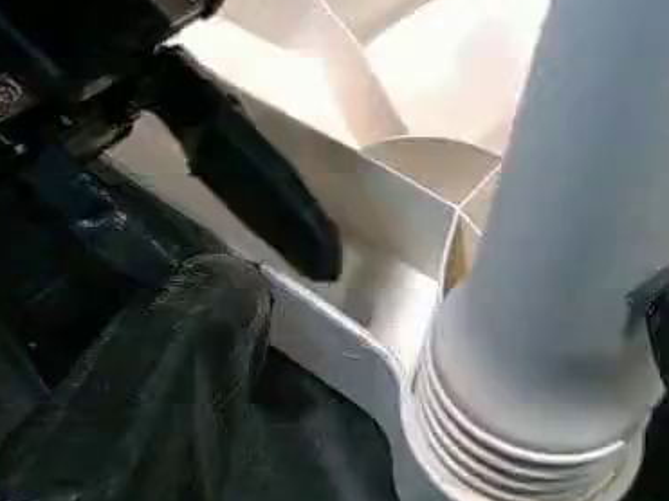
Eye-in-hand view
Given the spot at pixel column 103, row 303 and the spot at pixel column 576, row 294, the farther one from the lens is the spot at pixel column 103, row 303.
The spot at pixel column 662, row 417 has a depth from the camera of 7.4 inches.
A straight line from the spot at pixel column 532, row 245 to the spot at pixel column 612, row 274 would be 0.5 inches long.
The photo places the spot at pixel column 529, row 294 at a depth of 4.6 inches.
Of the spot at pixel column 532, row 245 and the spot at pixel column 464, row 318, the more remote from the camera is the spot at pixel column 464, row 318.
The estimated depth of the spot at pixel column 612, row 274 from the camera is 4.2 inches.
